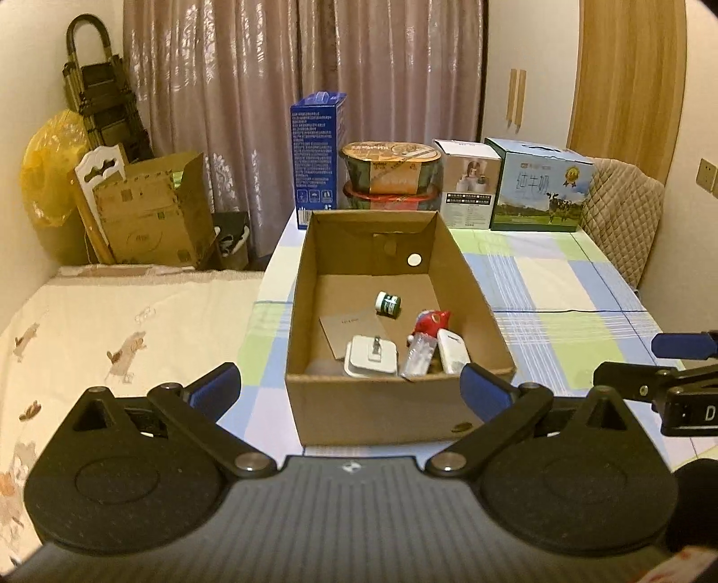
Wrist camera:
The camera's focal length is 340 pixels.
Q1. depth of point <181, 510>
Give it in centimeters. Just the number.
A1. 4.2

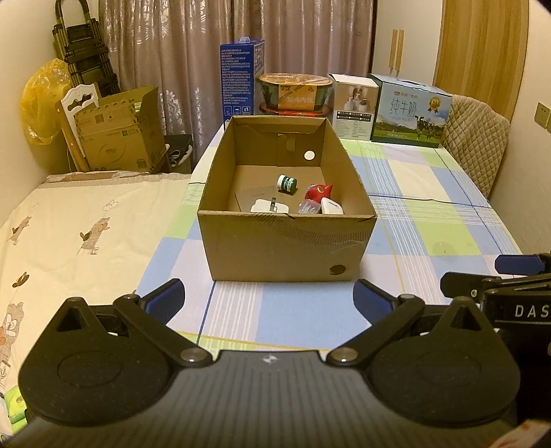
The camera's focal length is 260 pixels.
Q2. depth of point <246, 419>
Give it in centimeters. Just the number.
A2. 3.9

